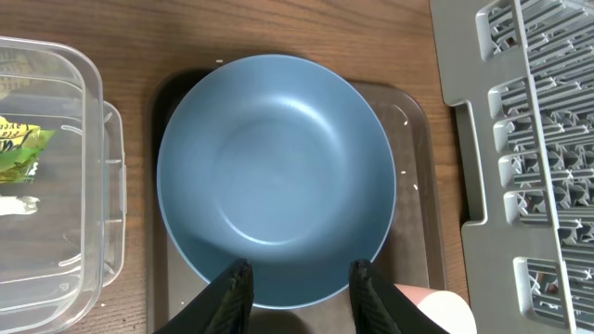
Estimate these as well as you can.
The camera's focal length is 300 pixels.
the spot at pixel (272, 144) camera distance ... 28.8 cm.
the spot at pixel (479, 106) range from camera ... 35.2 cm.
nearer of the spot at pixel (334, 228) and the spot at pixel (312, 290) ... The spot at pixel (312, 290).
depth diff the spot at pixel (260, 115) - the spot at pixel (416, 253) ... -5.4 cm.
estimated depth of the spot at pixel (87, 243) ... 13.8 cm.
